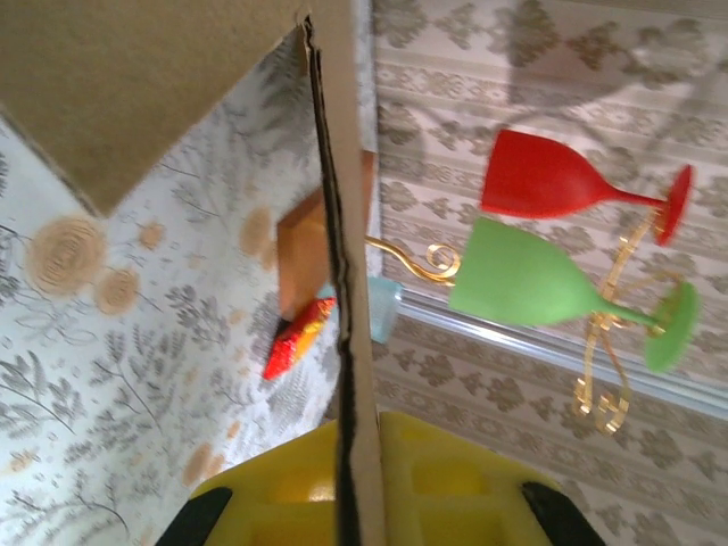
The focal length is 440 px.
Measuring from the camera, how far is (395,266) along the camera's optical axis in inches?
34.38

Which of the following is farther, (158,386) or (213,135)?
(158,386)

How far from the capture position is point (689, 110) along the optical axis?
1.455ft

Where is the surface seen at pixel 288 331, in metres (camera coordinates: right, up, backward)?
(-0.085, -0.061, -0.471)

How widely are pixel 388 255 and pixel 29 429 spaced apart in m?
0.673

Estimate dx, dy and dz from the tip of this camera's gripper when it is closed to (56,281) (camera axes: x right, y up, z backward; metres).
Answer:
(-0.156, 0.030, -0.123)

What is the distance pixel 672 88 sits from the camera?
0.433 meters

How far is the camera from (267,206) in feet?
1.275

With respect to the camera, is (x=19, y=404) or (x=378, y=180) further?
(x=378, y=180)

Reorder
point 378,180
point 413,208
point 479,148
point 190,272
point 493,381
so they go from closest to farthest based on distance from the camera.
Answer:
1. point 190,272
2. point 479,148
3. point 378,180
4. point 413,208
5. point 493,381

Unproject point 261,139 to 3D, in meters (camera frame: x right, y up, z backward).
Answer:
(-0.084, 0.106, -0.348)

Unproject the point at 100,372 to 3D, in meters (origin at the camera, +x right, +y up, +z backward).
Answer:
(-0.159, -0.059, -0.262)

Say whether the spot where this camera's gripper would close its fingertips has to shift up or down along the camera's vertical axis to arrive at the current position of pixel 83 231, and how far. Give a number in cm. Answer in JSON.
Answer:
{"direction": "up", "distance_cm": 5.6}

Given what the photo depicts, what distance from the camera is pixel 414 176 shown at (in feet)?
2.189

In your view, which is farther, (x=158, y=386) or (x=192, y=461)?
(x=192, y=461)

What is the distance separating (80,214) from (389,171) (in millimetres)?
506

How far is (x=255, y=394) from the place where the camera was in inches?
18.82

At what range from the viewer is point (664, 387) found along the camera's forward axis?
2.690ft

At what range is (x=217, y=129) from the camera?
29.6 centimetres

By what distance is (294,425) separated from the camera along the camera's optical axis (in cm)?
64.1

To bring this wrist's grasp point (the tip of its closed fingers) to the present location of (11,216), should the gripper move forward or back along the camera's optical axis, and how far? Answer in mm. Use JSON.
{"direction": "forward", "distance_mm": 95}

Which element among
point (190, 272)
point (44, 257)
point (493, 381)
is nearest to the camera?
point (44, 257)

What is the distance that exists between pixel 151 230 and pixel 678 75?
487 millimetres

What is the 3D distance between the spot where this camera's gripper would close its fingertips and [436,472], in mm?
24

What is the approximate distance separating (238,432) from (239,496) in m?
0.444

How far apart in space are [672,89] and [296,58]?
0.368m

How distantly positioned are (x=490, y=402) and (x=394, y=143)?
1.643ft
